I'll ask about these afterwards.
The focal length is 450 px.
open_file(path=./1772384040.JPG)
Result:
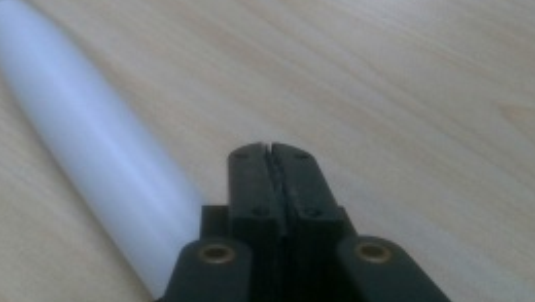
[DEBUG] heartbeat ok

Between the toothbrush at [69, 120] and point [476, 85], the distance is 14 centimeters.
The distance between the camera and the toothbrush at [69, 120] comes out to 13 centimeters.
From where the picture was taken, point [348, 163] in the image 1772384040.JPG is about 15 centimeters away.
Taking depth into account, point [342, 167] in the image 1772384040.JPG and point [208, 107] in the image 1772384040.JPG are 5 centimeters apart.
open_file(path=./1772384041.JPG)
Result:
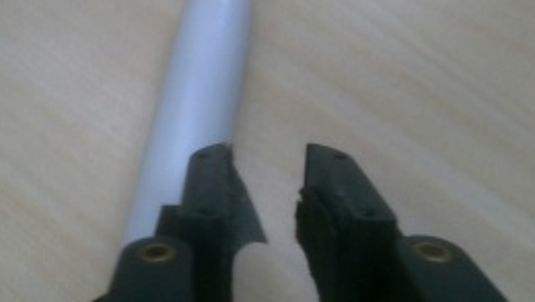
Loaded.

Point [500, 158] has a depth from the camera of 17 centimeters.
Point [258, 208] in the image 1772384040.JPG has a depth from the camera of 8 centimeters.
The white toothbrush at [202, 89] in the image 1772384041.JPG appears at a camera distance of 14 centimeters.
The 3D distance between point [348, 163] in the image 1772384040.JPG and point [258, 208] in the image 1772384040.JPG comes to 7 centimeters.
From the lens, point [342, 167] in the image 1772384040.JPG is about 15 centimeters away.
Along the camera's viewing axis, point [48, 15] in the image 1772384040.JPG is 16 centimeters out.
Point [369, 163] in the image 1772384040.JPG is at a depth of 15 centimeters.
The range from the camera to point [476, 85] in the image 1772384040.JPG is 17 centimeters.
